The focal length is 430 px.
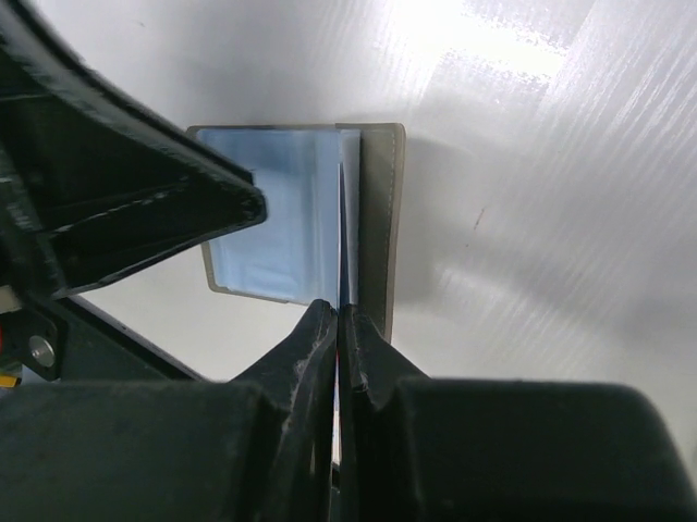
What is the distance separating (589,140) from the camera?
17.9 cm

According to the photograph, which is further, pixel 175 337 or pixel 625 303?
pixel 175 337

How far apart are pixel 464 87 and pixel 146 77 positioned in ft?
0.602

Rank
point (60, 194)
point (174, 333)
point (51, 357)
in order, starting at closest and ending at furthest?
point (60, 194) < point (174, 333) < point (51, 357)

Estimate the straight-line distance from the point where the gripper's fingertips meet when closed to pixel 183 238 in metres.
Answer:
0.072

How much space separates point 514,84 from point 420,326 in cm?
12.9

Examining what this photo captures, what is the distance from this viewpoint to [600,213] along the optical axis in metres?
0.187

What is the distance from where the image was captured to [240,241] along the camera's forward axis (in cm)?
24.4

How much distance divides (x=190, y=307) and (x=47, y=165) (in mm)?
174

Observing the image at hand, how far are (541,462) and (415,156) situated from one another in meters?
0.189

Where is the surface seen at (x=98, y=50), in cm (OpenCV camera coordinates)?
(-15.8, -13.1, 24.7)

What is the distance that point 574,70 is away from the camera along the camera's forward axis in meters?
0.173

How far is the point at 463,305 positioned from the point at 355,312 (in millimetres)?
111

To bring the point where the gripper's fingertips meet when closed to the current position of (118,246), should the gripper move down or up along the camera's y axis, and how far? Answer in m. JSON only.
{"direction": "up", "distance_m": 0.025}

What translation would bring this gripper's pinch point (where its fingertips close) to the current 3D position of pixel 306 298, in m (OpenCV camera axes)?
(-0.027, 0.001, 0.091)

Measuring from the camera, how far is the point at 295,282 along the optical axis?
23.7 centimetres

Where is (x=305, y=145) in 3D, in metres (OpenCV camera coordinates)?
(-0.027, -0.061, 0.213)

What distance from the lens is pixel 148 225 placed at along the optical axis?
5.99 inches

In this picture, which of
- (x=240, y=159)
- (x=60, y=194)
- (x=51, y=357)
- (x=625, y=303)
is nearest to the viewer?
(x=60, y=194)

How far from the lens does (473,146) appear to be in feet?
0.641

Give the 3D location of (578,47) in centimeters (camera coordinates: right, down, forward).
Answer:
(8.9, -8.9, 17.0)

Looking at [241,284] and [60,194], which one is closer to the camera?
[60,194]

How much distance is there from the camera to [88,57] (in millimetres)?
251

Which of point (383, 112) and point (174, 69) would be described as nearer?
point (383, 112)

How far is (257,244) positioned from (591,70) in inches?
7.06

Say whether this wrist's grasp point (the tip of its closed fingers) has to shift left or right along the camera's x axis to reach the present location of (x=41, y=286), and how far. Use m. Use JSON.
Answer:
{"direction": "left", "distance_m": 0.099}

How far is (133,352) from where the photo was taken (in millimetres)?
323
